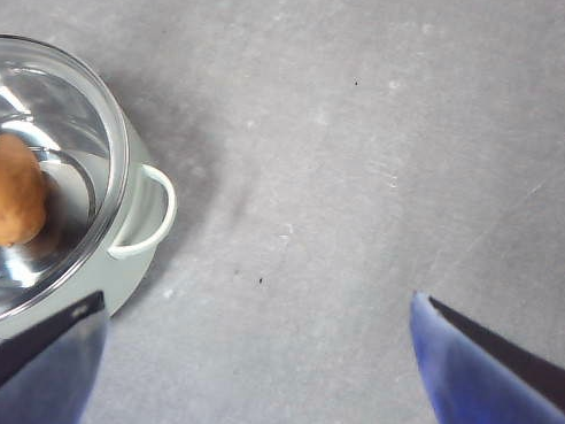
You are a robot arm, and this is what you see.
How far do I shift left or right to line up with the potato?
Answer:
Approximately 7.8 inches left.
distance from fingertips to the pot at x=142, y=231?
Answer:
Distance is 11.0 inches.
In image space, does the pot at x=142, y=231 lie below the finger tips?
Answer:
No.
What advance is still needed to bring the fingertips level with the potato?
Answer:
I'd say 10.4 inches.
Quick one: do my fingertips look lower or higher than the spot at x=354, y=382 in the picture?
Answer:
In the picture, the fingertips appear higher than the spot at x=354, y=382.
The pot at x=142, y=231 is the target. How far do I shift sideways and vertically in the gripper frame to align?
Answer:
Move the gripper 3.5 inches left and 3.6 inches down.
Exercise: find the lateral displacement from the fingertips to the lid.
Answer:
Maybe 6.7 inches left.
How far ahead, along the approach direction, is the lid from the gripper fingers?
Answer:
Still 12.8 inches.
